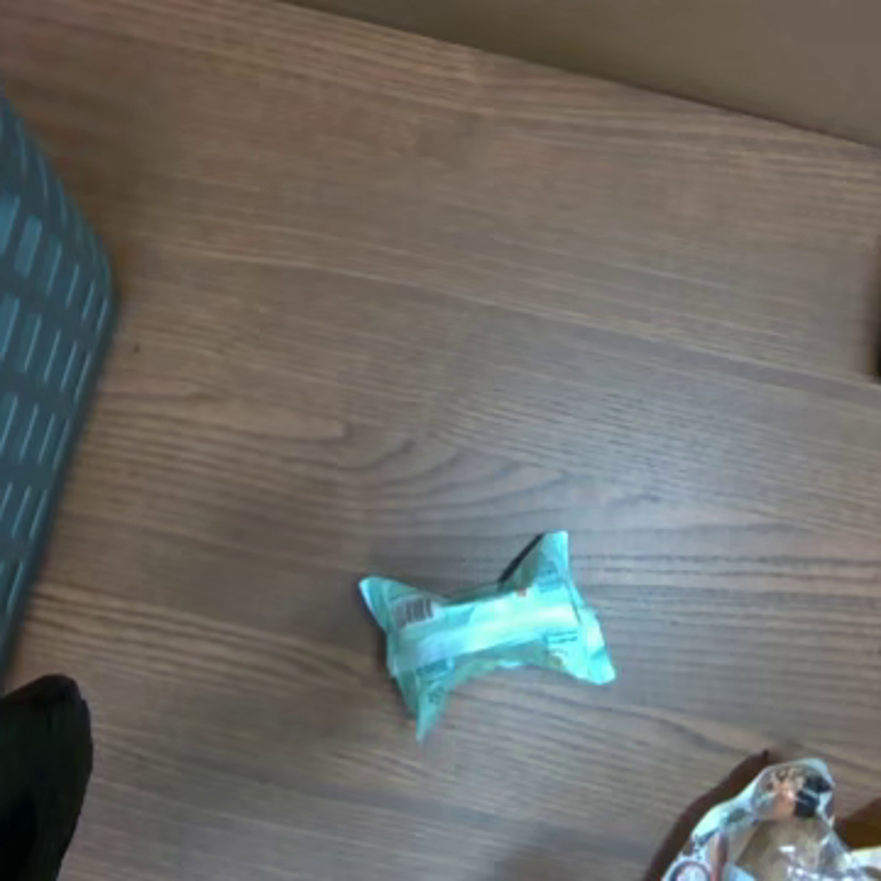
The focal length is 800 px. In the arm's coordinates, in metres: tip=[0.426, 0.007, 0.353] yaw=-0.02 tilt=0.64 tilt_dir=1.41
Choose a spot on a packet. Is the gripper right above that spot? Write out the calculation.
Packet: pixel (520, 622)
Spot straight below the gripper: (430, 616)
Offset right in the picture ≈ 0.046 m
Offset up in the picture ≈ -0.003 m
Picture right, in the arm's axes = (cos(yaw), sin(yaw)) = (cos(-0.02), sin(-0.02)) = (1.000, -0.020)
Picture up, in the arm's axes = (-sin(yaw), cos(yaw)) = (0.020, 1.000)
Move = offset right × picture right + offset up × picture up = 0.046 × (1.000, -0.020) + (-0.003) × (0.020, 1.000) = (0.046, -0.004) m
New position = tip + move = (0.426, 0.007) + (0.046, -0.004) = (0.472, 0.003) m
Distance to move = √(0.046² + (-0.004)²) = 0.046 m
Lined up (within 0.02 m)? 0.046 ≥ 0.02, so no
